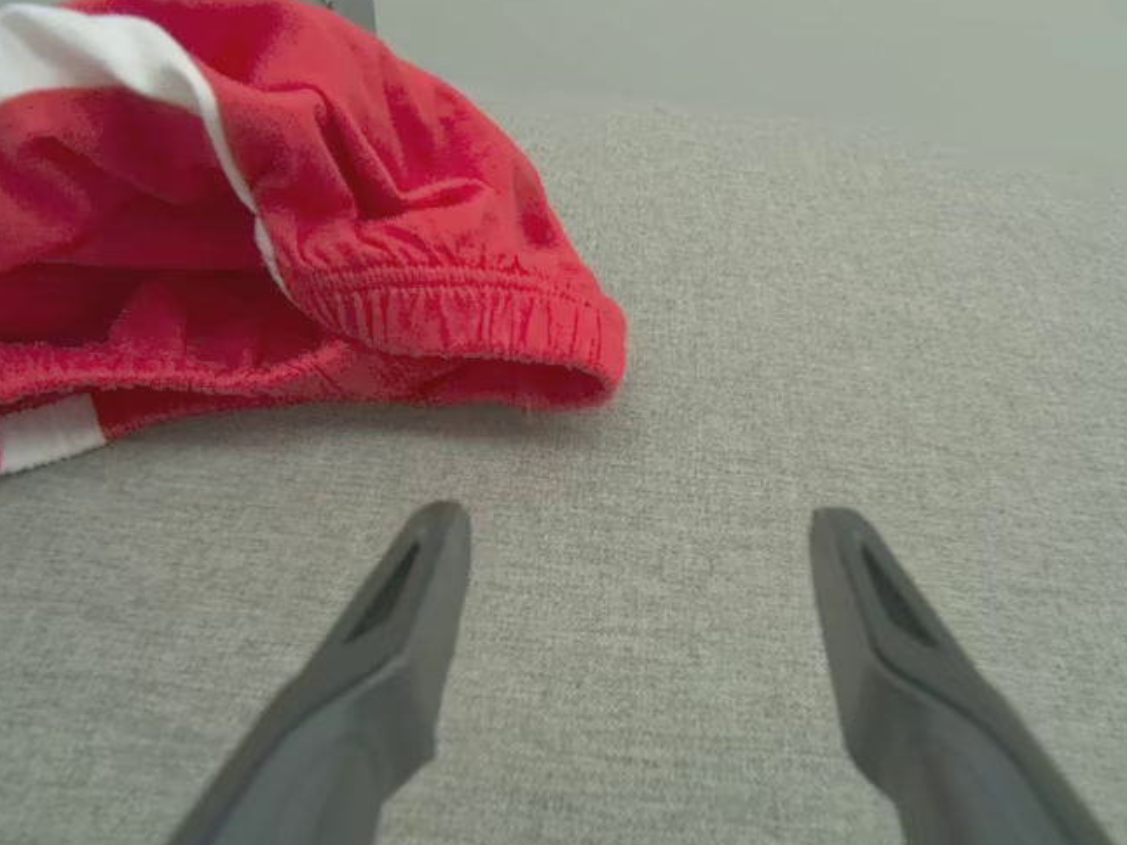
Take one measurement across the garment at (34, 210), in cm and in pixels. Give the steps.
True span ≈ 8.6 cm
Endpoints: (11, 5), (63, 458)
Span in pixels = √((63 - 11)² + (458 - 5)²) = 456 px
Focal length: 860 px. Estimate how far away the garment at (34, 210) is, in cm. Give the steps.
Distance from the camera = focal length · true span / span in pixels = 860 · 8.6 / 456 = 16.2 cm
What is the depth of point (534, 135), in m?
0.317
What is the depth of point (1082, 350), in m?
0.250
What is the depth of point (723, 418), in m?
0.209
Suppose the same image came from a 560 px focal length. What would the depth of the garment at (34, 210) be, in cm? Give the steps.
Distance from the camera = focal length · true span / span in pixels = 560 · 8.6 / 456 = 10.6 cm
